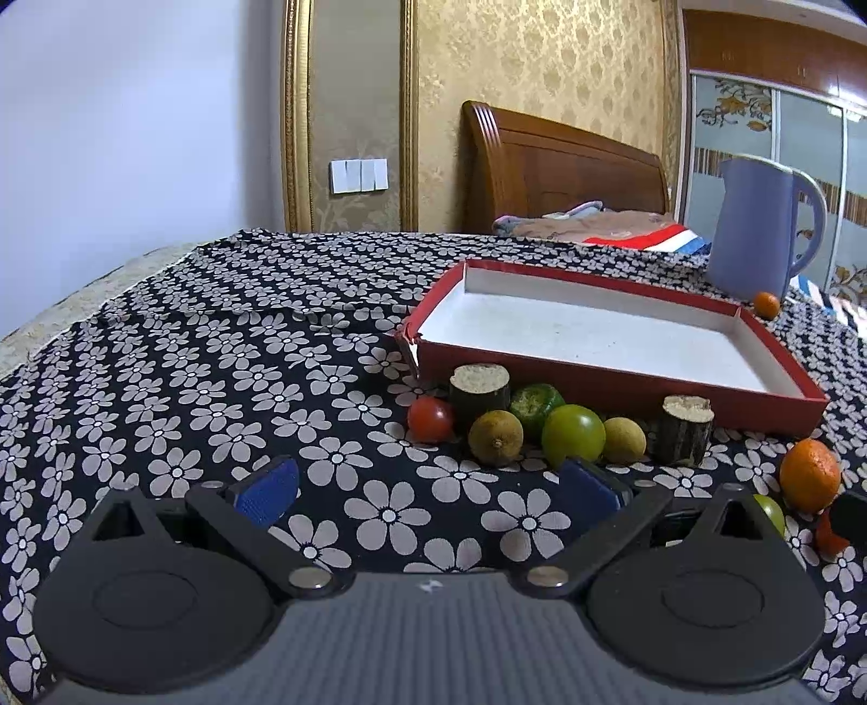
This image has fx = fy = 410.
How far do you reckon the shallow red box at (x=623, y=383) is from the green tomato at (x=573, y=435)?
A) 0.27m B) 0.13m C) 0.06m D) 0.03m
C
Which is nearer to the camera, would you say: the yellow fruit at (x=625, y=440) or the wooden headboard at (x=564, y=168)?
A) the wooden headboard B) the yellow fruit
B
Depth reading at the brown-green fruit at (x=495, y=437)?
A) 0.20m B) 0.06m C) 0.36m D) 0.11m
A
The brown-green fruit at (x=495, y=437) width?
0.03m
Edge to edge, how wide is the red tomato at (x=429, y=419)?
0.03m
